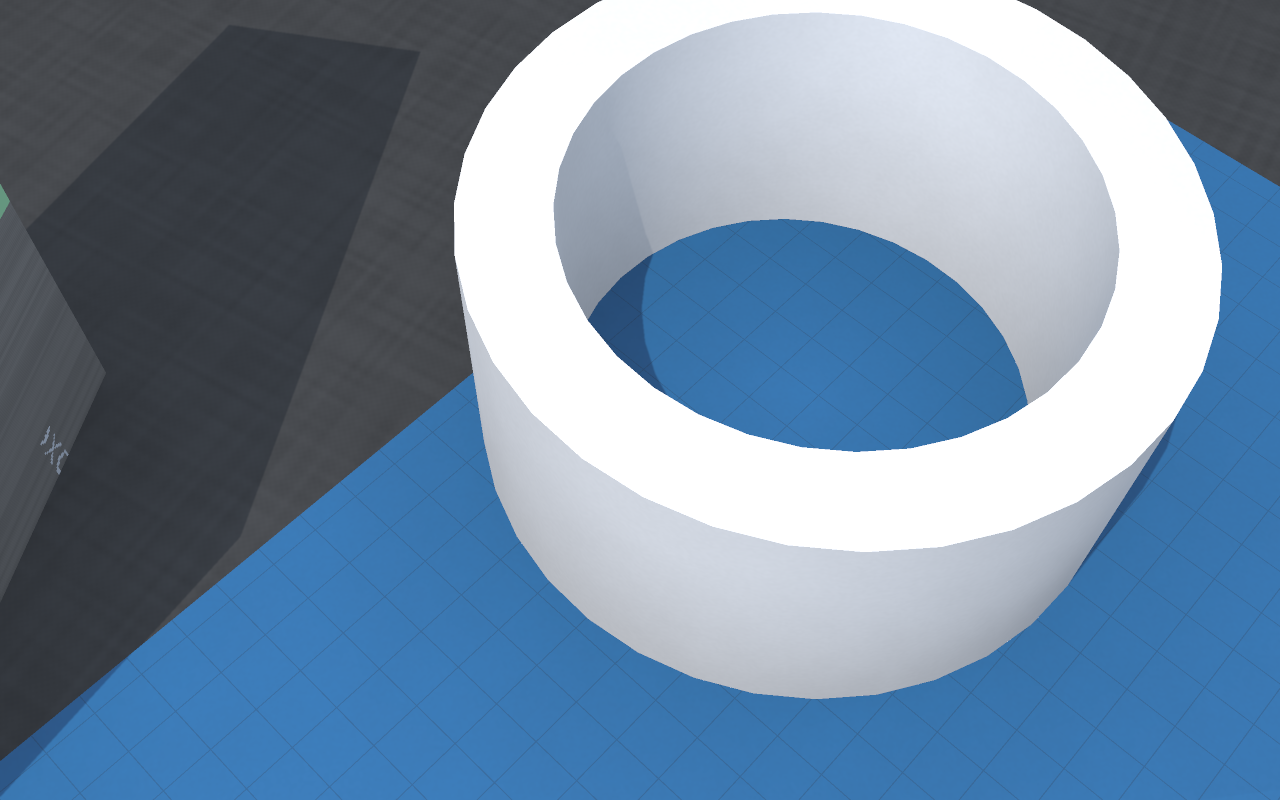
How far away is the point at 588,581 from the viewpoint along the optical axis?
19.7 centimetres

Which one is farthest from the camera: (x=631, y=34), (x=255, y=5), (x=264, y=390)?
(x=255, y=5)

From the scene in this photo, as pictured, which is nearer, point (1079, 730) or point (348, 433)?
point (1079, 730)

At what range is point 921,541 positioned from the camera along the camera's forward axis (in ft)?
0.54

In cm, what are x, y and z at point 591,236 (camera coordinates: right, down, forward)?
(-0.8, -2.6, 22.2)

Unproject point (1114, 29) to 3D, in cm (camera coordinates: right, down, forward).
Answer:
(9.4, -7.3, 27.8)

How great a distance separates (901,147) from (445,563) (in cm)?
9.9

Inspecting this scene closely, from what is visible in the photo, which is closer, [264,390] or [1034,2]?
[264,390]

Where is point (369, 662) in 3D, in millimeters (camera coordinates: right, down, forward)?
(-39, 38, 205)

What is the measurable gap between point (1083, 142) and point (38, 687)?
0.17 meters

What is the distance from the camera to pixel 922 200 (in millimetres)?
236

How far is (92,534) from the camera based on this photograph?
21.6 cm

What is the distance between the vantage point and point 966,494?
16.6 centimetres

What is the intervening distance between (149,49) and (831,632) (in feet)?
0.59

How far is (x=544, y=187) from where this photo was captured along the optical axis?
19.1 centimetres

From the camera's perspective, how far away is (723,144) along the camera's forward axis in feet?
0.76

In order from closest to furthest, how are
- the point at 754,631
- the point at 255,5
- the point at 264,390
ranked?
1. the point at 754,631
2. the point at 264,390
3. the point at 255,5

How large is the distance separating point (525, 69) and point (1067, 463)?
3.70 inches

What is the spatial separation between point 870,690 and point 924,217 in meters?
0.08

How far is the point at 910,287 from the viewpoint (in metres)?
0.24

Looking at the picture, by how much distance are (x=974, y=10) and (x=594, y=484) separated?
0.10m

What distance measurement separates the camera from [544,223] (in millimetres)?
187
